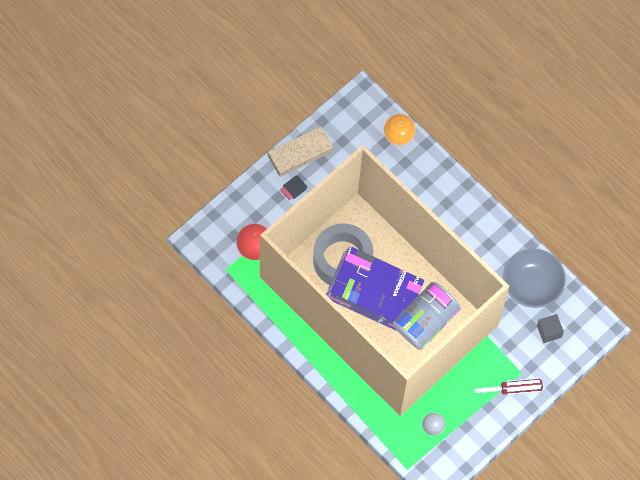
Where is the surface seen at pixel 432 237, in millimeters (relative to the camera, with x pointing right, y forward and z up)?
(208, 4982, 5)

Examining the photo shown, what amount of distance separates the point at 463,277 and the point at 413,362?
18.6 centimetres

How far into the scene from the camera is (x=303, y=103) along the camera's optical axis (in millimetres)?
5933

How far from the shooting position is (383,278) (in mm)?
4979

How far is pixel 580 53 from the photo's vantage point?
19.670 feet

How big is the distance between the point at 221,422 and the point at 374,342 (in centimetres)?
93.0

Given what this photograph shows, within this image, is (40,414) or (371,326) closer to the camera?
(371,326)

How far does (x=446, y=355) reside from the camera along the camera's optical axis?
192.80 inches

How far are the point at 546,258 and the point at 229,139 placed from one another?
105.0cm

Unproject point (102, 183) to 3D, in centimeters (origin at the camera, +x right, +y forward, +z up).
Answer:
(-47.3, 585.2, 12.3)

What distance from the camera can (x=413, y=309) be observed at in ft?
16.119

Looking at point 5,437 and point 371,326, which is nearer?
point 371,326

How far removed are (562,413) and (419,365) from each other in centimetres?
96.8

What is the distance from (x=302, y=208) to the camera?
194.18 inches

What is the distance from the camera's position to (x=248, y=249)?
198.69 inches

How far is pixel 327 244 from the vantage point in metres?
5.088

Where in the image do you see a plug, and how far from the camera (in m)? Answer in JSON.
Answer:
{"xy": [293, 188], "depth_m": 5.142}

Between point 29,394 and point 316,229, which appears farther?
point 29,394
